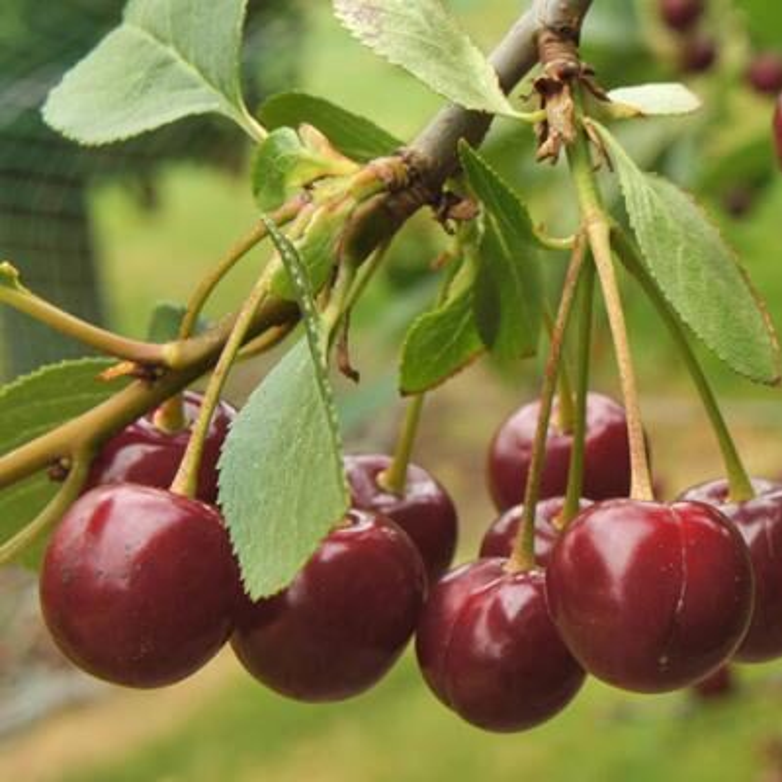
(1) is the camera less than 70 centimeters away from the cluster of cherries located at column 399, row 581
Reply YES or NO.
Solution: YES
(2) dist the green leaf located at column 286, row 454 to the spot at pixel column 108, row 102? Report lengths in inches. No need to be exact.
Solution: Straight line: 3 inches.
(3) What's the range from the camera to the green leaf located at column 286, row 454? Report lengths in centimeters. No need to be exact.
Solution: It's roughly 30 centimeters from the lens.
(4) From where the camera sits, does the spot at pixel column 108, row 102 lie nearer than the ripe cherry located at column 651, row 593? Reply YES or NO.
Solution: NO
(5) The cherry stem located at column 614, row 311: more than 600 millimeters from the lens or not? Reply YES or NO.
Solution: NO
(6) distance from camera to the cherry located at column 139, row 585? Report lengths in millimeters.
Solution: That's 303 millimeters.
